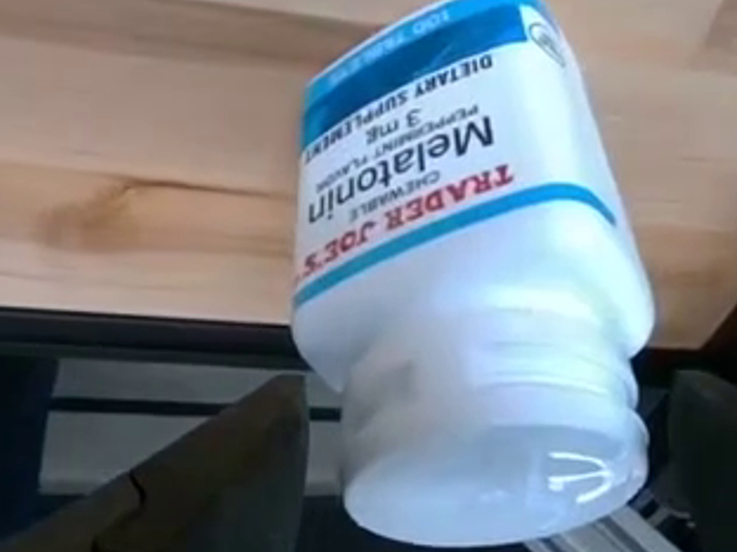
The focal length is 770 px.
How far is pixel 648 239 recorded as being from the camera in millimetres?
185

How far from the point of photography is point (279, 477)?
8.8 cm

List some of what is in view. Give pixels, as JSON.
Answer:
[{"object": "blue-banded label", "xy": [461, 222]}]

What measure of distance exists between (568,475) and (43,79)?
0.383 ft

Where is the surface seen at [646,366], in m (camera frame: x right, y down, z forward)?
(0.085, 0.028, 0.227)

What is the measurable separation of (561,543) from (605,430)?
0.111 meters

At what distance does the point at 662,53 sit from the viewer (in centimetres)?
14.3

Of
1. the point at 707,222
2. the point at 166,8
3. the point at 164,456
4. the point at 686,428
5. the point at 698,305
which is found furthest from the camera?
the point at 698,305

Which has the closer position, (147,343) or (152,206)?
(152,206)

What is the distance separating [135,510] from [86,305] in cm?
14.1

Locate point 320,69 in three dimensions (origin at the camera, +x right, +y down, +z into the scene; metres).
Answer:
(-0.009, -0.039, 0.145)

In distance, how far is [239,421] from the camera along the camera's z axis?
8.7 cm

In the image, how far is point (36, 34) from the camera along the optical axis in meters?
0.138

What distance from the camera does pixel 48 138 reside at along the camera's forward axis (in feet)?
0.513

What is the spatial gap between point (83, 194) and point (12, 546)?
118 mm

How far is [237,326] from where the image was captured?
0.208 m

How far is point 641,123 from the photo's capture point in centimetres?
15.6
